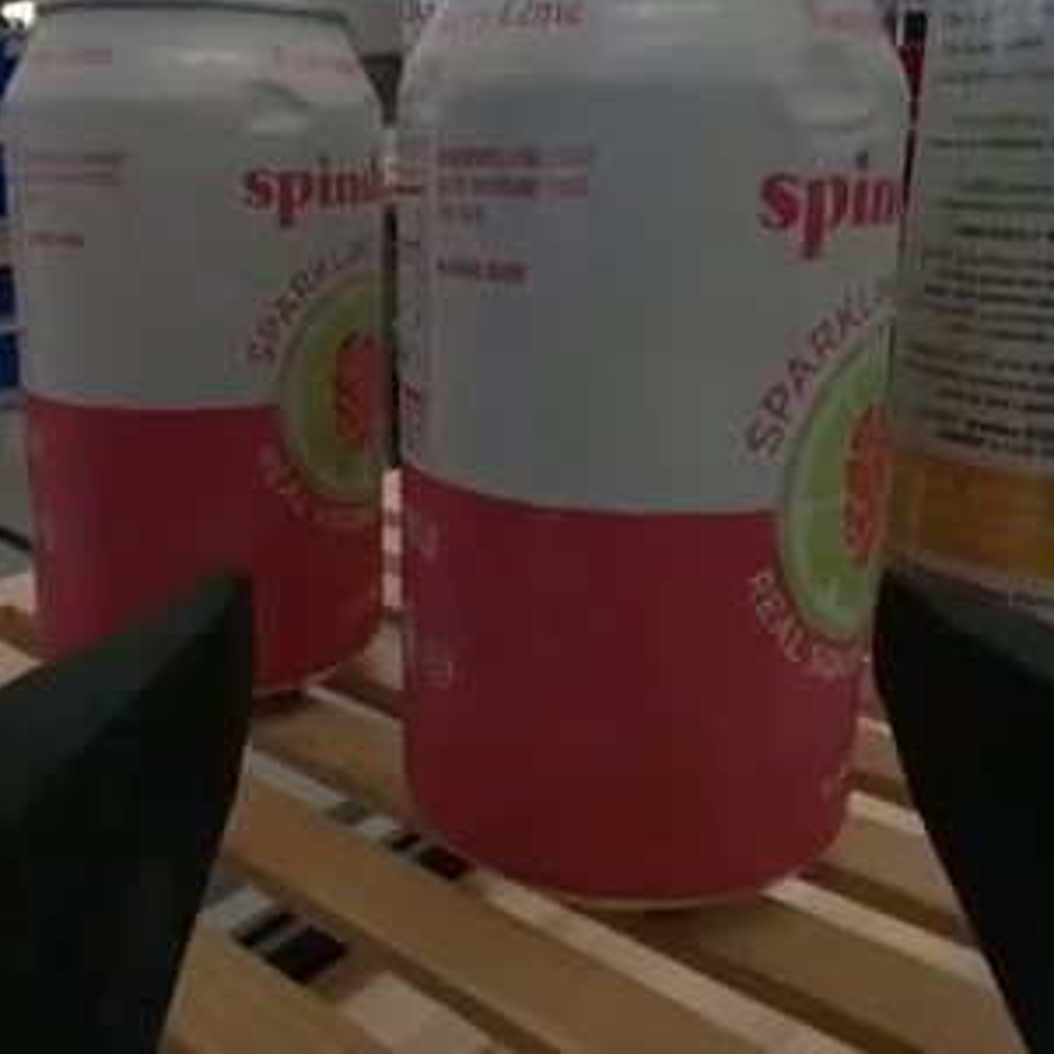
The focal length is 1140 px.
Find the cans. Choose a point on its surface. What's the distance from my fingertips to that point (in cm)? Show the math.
Where the fingertips would meet: pixel (588, 633), depth ≈ 11.0 cm
Cans: pixel (635, 390), depth ≈ 12.9 cm
Forward = object depth - fingertip depth = 12.9 - 11.0 = 1.9 cm
Right of the fingertips ≈ 0.7 cm
Down from the fingertips ≈ -2.4 cm
Total distance = √(forward² + right² + down²) = √(1.9² + 0.7² + (-2.4)²) = 3.1 cm
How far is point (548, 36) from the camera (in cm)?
12.6
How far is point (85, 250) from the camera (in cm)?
18.1
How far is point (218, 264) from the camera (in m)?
0.180
